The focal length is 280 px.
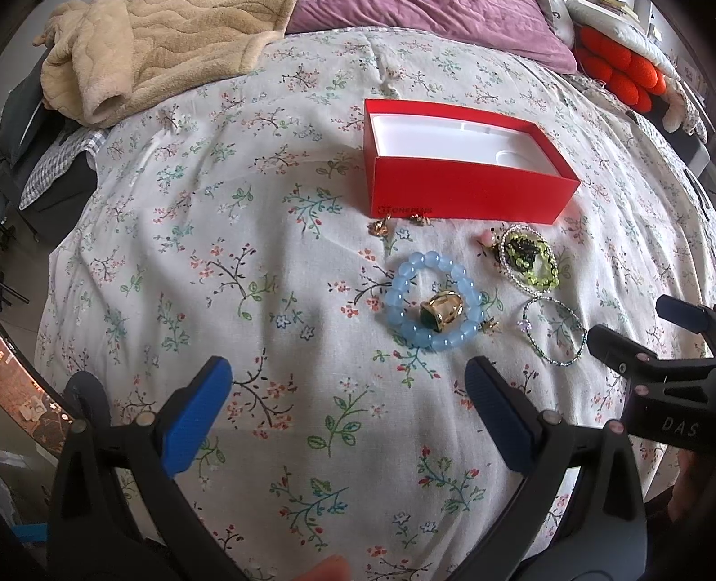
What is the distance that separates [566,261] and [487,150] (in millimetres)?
119

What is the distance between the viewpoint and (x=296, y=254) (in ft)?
0.608

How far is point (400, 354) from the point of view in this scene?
159 millimetres

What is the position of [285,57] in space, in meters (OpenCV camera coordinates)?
(-0.109, -0.366, 0.308)

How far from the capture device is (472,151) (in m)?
0.195

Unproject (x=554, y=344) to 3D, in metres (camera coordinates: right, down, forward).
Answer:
(0.143, 0.040, 0.161)

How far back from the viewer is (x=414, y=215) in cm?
20.2

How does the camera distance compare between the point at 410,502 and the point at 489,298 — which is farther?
the point at 489,298

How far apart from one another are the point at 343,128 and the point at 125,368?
0.307m

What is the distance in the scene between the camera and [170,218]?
217 mm

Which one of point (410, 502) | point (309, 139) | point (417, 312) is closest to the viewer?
point (410, 502)

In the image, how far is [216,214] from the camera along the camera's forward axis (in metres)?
0.210

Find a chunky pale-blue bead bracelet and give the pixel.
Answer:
[432,306]

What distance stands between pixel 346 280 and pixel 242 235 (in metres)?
0.091

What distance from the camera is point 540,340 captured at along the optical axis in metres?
0.163

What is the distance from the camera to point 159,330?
6.58 inches

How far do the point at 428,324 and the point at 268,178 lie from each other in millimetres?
176

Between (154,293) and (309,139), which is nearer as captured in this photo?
(154,293)
